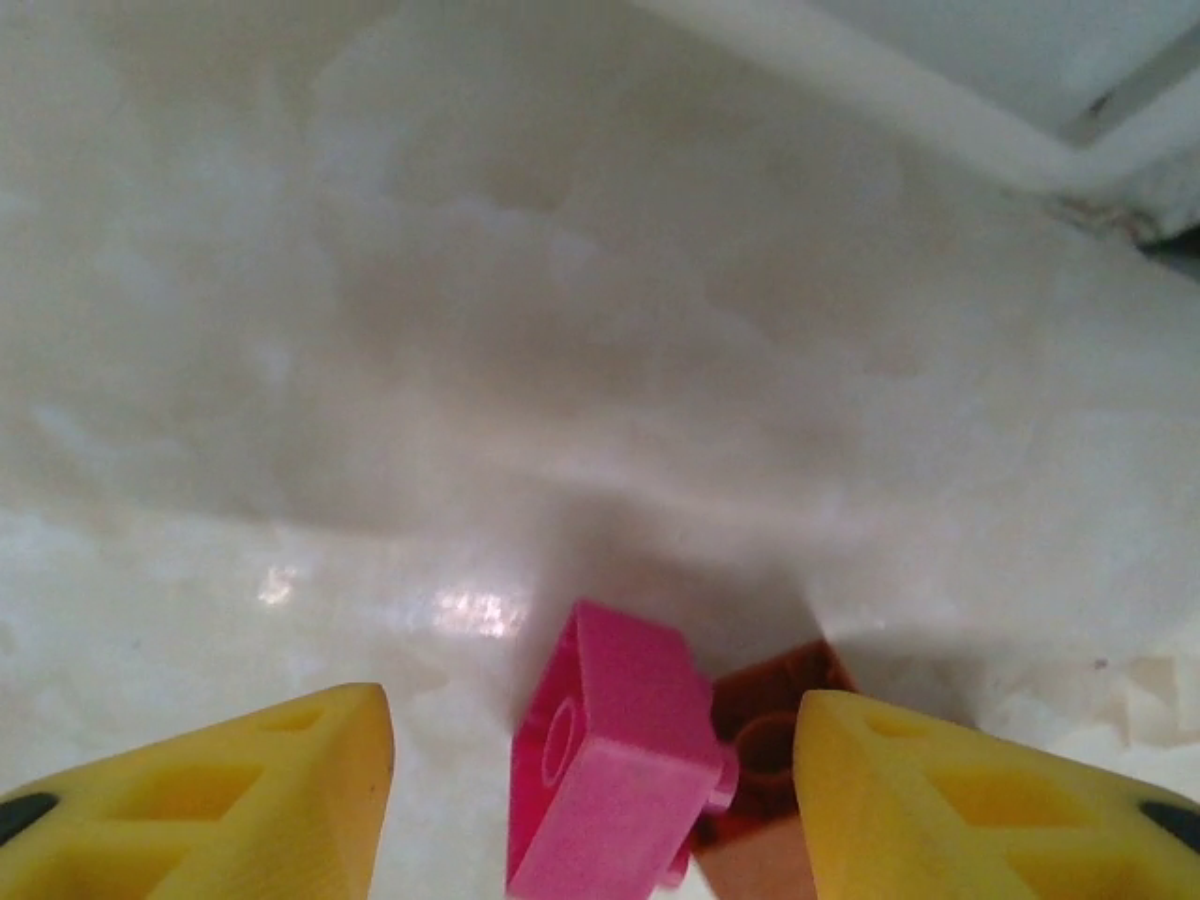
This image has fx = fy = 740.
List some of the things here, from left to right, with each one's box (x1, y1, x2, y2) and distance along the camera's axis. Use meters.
- pink toy block: [506, 600, 737, 900], 0.093 m
- brown toy block: [690, 641, 857, 900], 0.100 m

